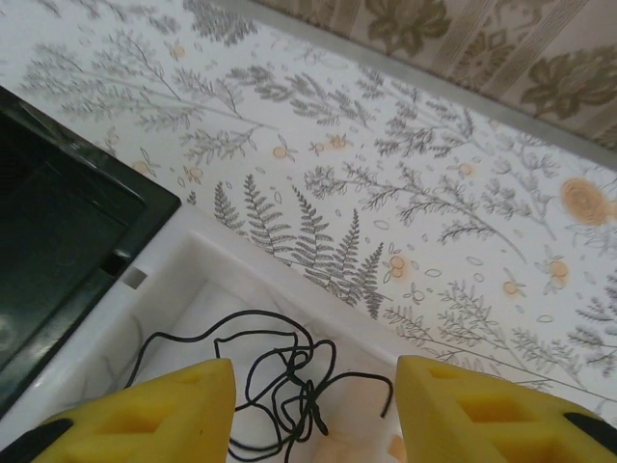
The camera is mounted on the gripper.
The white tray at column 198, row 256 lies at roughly 0.165 m from the camera.
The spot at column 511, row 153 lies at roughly 0.288 m from the camera.
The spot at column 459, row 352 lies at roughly 0.227 m from the camera.
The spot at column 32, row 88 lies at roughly 0.240 m from the camera.
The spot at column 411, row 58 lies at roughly 0.321 m from the camera.
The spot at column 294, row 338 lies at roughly 0.204 m from the camera.
